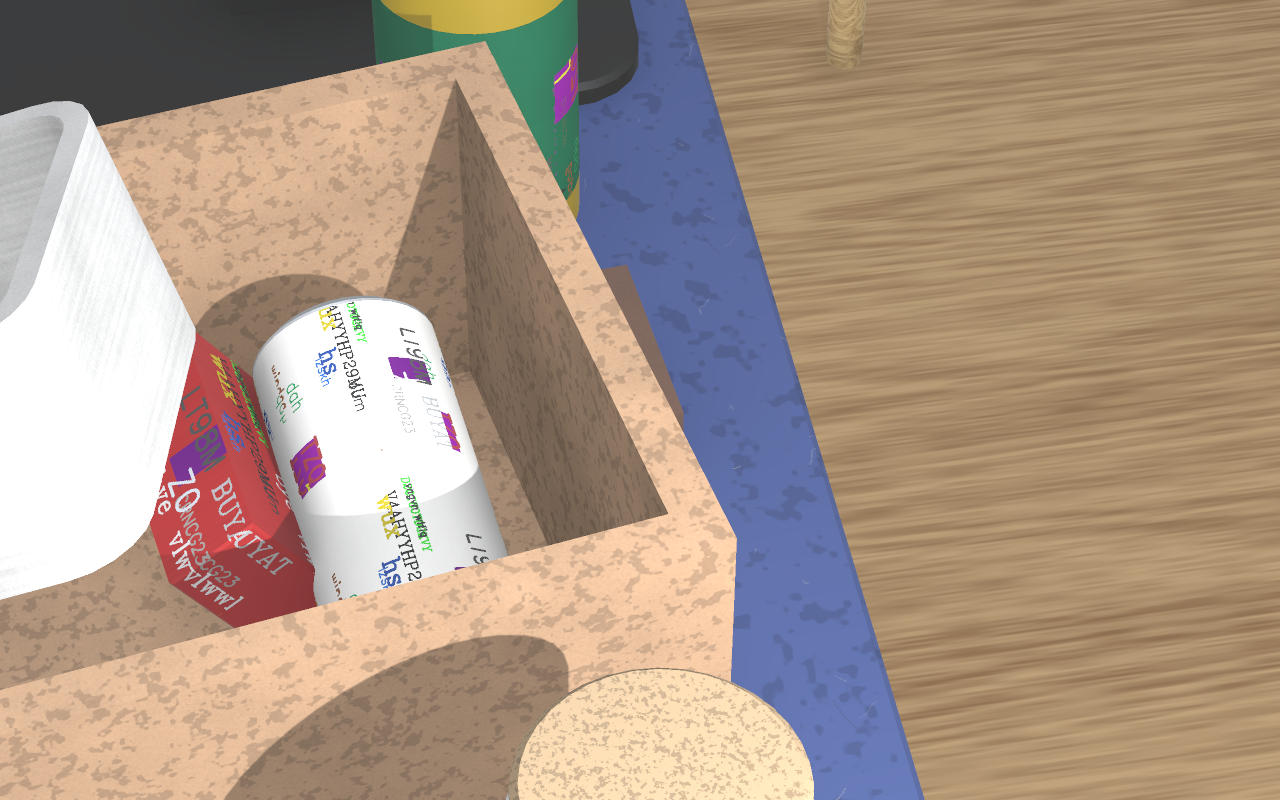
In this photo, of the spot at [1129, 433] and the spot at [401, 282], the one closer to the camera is the spot at [401, 282].
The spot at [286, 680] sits 71.1cm from the camera.
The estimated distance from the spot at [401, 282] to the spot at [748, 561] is 13.2cm.
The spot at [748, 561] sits 88.6cm from the camera.
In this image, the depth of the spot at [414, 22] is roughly 90.6cm.
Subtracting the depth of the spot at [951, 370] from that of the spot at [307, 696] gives -139.9cm.
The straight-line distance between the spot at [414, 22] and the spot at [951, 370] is 124.7cm.
